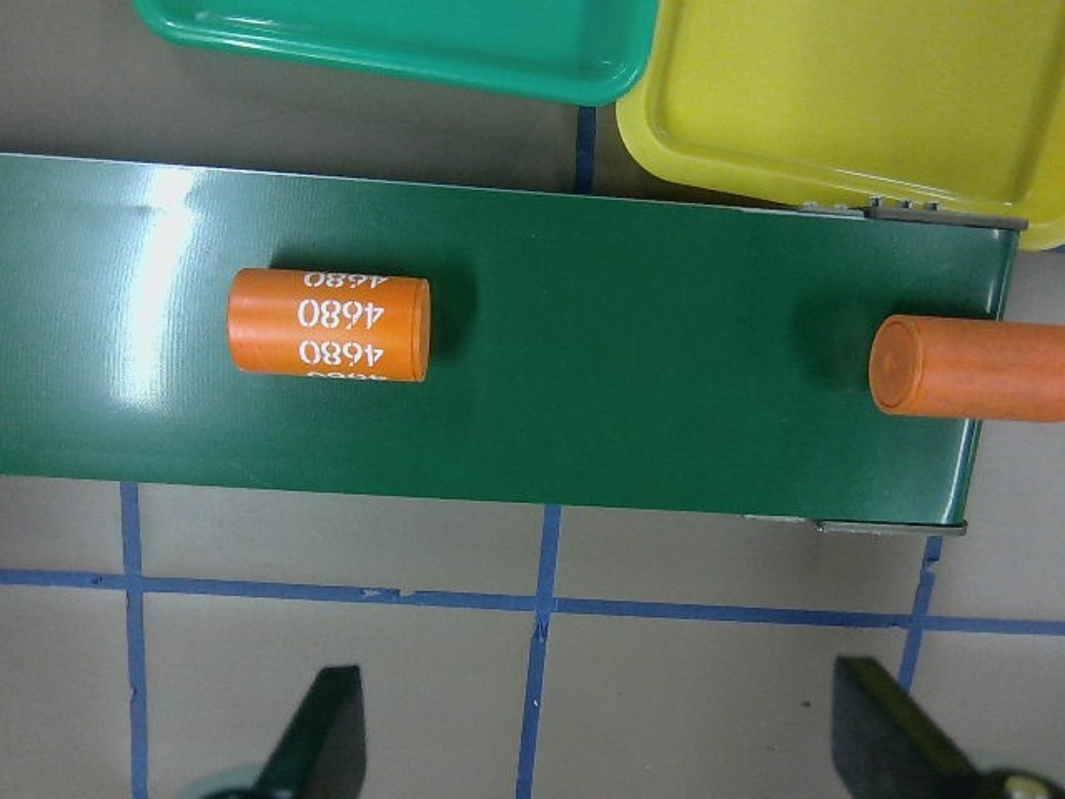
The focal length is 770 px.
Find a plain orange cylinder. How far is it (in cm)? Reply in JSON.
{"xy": [934, 367], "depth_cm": 33.7}
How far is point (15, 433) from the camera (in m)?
0.365
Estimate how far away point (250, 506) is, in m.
0.451
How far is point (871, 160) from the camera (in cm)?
41.8
